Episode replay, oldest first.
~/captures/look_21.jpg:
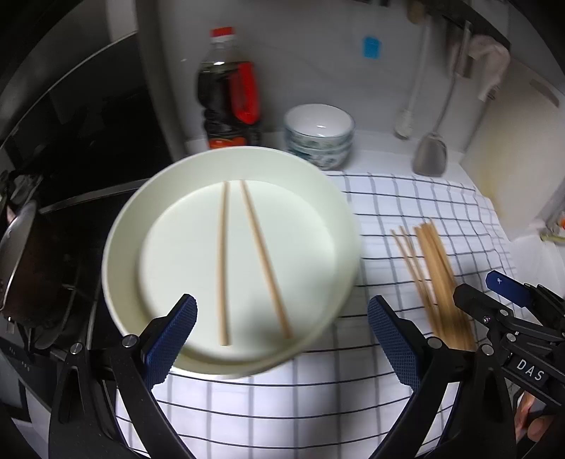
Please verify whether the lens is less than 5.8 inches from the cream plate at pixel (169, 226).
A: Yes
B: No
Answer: B: No
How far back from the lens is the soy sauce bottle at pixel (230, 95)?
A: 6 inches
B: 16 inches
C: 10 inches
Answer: C: 10 inches
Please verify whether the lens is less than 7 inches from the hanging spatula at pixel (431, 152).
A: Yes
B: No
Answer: B: No
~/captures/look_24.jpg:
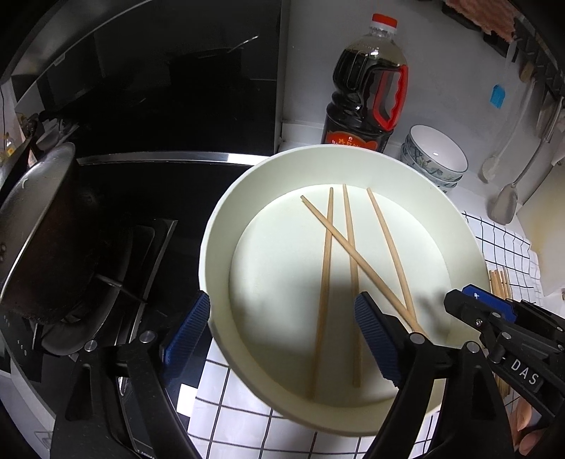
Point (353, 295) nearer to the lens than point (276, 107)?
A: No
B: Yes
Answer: B: Yes
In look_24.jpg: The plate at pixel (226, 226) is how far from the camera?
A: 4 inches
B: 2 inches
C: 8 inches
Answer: C: 8 inches
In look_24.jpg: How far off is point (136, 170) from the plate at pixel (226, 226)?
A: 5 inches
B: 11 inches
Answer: B: 11 inches
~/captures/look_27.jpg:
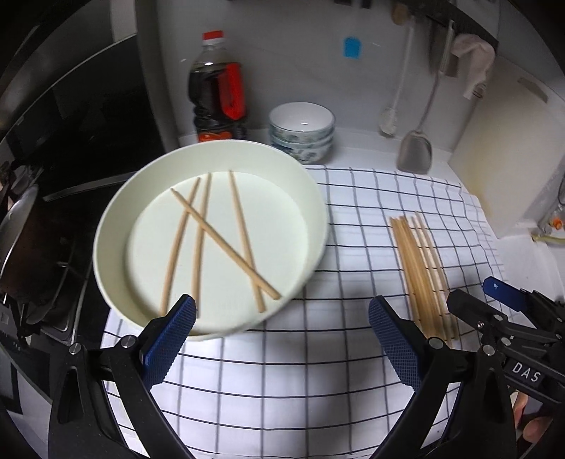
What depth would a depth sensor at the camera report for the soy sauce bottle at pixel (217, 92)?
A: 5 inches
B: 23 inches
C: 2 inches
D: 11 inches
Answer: D: 11 inches
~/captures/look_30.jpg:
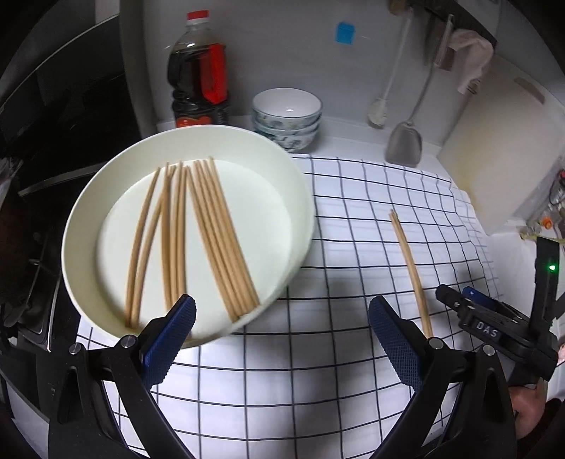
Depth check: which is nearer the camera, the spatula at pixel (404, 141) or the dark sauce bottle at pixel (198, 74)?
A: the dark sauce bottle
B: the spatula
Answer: A: the dark sauce bottle
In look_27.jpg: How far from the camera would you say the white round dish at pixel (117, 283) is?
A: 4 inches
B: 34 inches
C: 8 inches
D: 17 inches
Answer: C: 8 inches
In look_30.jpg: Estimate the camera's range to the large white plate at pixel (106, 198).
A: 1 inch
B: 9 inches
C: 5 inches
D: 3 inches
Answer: B: 9 inches
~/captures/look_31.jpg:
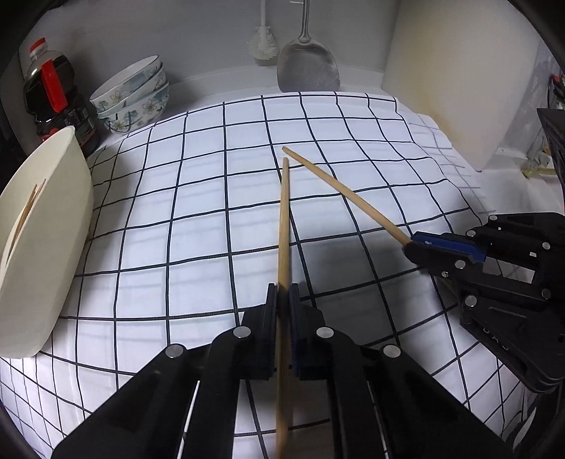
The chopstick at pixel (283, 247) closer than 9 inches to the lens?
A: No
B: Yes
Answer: B: Yes
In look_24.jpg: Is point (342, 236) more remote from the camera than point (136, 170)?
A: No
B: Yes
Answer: A: No
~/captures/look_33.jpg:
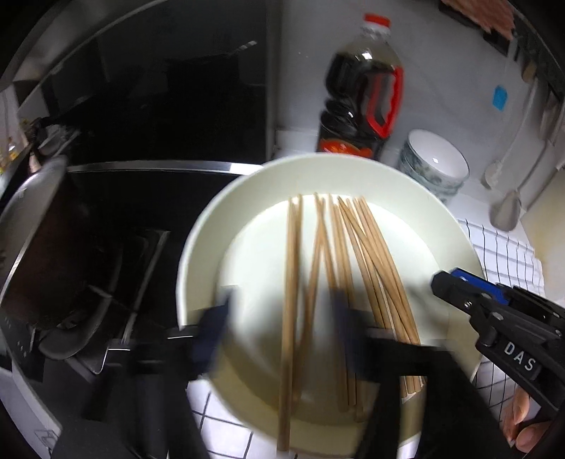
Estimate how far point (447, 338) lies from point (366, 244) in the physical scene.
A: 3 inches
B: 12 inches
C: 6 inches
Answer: C: 6 inches
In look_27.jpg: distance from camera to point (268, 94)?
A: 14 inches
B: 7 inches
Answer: A: 14 inches
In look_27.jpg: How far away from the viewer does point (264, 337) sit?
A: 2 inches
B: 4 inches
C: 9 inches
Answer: C: 9 inches
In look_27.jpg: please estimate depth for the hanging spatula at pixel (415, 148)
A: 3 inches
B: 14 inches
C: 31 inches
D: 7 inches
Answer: B: 14 inches
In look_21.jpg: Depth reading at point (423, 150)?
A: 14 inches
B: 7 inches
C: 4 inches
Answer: A: 14 inches
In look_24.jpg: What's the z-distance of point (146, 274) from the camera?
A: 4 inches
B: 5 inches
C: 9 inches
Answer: C: 9 inches
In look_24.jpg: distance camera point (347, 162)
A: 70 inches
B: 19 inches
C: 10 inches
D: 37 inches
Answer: C: 10 inches
